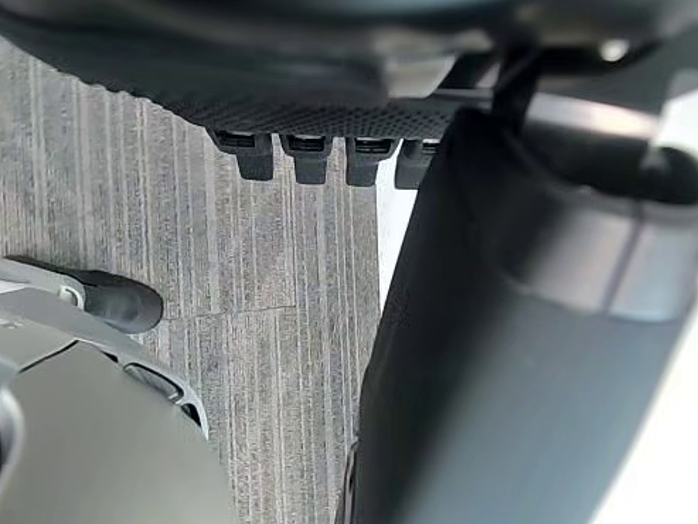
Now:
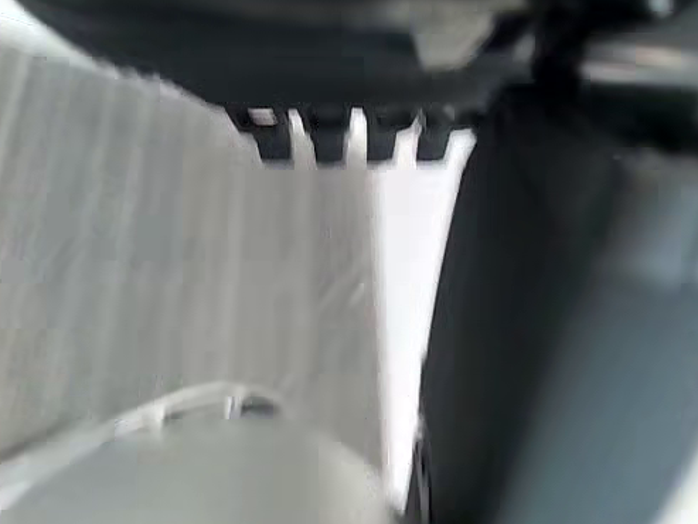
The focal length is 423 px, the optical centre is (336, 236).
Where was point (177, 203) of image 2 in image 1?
out of view
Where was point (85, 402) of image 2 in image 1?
[86, 197]
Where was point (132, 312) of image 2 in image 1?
[109, 108]
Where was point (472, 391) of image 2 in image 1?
on the gripper
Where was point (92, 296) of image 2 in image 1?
[63, 93]
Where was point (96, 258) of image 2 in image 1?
hidden
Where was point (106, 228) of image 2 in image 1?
hidden
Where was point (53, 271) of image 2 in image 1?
[14, 67]
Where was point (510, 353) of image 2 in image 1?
on the gripper
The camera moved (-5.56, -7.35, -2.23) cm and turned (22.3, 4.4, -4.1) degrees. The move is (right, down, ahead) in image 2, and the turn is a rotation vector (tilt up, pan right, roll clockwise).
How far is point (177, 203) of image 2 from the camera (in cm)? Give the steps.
Same point in image 1: out of view, so can't triangulate
Depth by eye: about 65.9 cm
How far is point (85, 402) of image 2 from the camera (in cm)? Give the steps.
Same point in image 1: (86, 197)
Lens distortion: small
With the camera's turn undone = (86, 197) rotated by (-22.3, -4.4, 4.1) degrees = (28, 347)
Parallax in x = 28 - 85 = -57 px
Pixels from centre = 28 - 336 = -308 px
Depth = (focal length * move right - pixels from centre * move ahead) / parallax = (423 * (-5.56) - (-308) * (-2.23)) / (-57) = (-2351.88 - 686.84) / (-57) = -3038.72 / (-57) = 53.3 cm
